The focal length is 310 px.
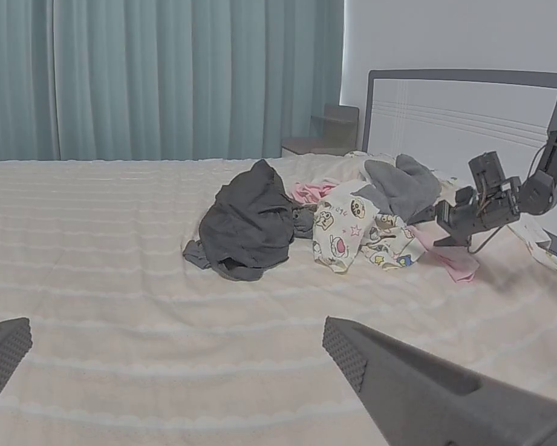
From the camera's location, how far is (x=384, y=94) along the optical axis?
1.489m

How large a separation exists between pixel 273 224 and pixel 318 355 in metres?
0.343

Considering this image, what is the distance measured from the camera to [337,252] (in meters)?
0.692

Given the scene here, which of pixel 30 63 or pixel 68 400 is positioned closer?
pixel 68 400

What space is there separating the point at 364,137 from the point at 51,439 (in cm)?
174.9

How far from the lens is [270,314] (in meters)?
0.515

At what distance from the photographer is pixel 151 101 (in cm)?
147.9

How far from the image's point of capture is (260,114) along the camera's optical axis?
175.4cm

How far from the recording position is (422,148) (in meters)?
1.312

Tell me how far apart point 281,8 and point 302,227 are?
1450mm

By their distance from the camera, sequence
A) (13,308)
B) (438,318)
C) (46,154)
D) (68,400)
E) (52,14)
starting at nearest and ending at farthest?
(68,400)
(13,308)
(438,318)
(52,14)
(46,154)

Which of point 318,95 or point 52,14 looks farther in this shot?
point 318,95

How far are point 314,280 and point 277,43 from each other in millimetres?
1520

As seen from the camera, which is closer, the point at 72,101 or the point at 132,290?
the point at 132,290

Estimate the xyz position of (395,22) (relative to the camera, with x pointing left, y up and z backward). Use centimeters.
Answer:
(-61.9, 91.0, -134.1)

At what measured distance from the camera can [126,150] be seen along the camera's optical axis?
5.034 feet

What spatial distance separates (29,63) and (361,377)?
1.849 m

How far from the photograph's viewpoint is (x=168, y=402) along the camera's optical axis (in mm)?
335

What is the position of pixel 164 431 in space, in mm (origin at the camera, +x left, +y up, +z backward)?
(106, -231, -299)

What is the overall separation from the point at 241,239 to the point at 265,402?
1.304ft

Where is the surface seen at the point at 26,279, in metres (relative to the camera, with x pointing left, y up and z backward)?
(0.448, -0.126, -0.456)

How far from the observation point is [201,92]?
1569 mm

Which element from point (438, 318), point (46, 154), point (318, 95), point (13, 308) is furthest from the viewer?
point (318, 95)
